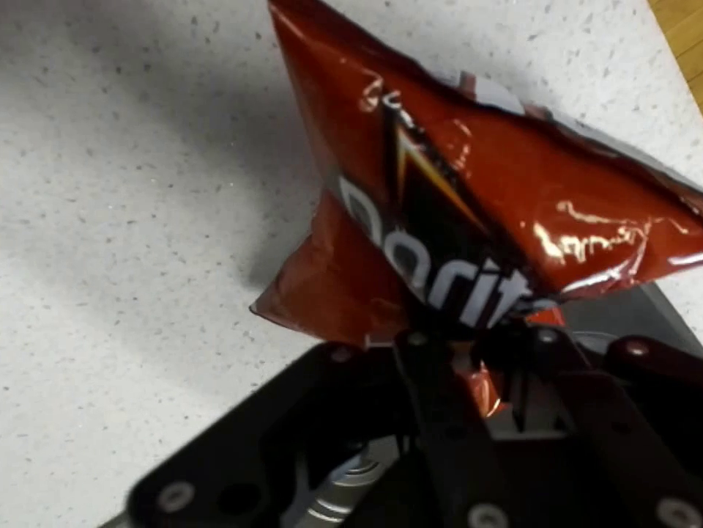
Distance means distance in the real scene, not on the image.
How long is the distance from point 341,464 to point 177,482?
4.5cm

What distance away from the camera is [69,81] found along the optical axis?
0.190 metres

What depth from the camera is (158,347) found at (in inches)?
10.28

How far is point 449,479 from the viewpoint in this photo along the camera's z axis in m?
0.077

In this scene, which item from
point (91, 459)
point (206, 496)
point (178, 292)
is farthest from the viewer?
point (91, 459)

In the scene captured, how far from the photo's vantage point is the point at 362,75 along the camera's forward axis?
0.375 ft

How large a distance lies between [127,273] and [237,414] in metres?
0.157

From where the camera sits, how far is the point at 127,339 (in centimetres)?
25.8

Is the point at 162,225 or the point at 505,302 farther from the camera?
the point at 162,225

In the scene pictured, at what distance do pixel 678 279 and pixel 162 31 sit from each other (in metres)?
0.251

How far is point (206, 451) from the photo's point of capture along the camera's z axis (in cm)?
9.2

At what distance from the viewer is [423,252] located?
0.417ft

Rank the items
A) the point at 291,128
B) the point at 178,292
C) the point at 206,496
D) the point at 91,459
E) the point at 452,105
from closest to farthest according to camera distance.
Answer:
the point at 206,496 < the point at 452,105 < the point at 291,128 < the point at 178,292 < the point at 91,459

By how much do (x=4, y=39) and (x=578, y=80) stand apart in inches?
7.96

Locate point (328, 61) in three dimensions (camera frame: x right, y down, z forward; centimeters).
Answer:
(-0.5, -4.3, 11.5)

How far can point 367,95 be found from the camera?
11.5cm

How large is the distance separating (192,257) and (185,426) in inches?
4.44

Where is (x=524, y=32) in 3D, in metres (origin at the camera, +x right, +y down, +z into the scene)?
(0.061, -0.081, 0.188)

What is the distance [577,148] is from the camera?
4.89 inches

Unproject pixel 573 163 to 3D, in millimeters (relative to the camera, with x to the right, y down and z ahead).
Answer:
(51, -23, 123)

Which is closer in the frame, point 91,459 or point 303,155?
point 303,155

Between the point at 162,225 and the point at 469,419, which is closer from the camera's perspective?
the point at 469,419

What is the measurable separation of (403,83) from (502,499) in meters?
0.083
